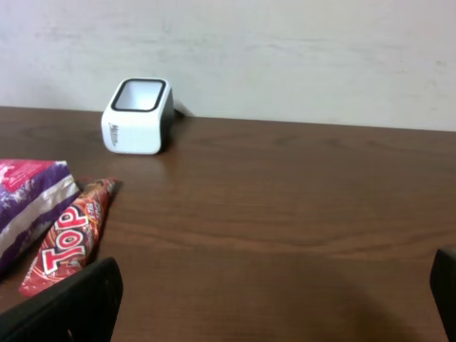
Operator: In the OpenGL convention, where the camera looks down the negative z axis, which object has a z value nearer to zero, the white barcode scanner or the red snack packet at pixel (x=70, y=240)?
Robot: the red snack packet
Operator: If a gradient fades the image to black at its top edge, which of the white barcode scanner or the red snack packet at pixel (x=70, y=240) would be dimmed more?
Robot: the white barcode scanner
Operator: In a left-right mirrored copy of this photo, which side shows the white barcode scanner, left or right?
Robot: right
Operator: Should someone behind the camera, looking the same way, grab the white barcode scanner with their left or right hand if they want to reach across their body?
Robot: right
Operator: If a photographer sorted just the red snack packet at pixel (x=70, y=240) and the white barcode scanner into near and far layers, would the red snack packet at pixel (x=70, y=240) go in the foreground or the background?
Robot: the foreground
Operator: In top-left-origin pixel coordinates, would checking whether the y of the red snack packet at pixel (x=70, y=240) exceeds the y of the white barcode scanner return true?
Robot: yes
